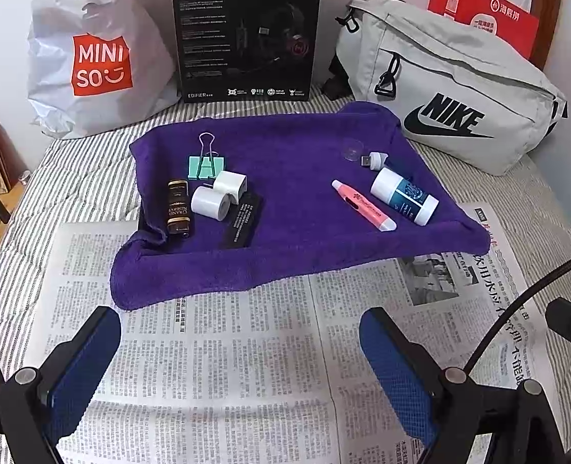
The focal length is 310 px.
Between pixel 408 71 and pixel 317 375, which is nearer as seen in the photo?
pixel 317 375

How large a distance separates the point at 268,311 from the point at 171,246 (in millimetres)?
112

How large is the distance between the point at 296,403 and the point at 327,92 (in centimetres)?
48.6

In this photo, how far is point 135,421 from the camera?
18.5 centimetres

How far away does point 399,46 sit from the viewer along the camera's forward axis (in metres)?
0.369

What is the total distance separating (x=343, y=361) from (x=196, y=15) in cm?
45.5

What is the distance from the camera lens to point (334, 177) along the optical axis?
1.221ft

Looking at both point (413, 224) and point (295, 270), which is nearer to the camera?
point (295, 270)

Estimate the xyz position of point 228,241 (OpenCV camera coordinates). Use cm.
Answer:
(-5.3, 0.9, 28.8)

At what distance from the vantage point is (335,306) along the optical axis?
274mm

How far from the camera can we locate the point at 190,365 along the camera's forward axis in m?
0.224

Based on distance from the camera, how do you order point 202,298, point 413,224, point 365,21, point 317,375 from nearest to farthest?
point 317,375 → point 202,298 → point 413,224 → point 365,21

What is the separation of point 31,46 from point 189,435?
1.643 ft

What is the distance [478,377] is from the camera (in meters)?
0.231

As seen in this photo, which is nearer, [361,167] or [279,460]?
[279,460]

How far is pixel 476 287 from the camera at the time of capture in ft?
0.974

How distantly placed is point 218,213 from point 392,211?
0.195 m

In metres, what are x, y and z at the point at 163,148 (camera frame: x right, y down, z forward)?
(-0.148, -0.103, 0.354)

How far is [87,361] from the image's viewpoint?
75mm

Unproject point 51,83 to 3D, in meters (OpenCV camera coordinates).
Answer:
(-0.320, -0.210, 0.310)

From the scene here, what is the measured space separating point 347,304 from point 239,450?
6.10 inches

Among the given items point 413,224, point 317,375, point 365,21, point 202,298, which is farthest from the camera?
point 365,21

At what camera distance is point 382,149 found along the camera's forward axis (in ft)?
1.342
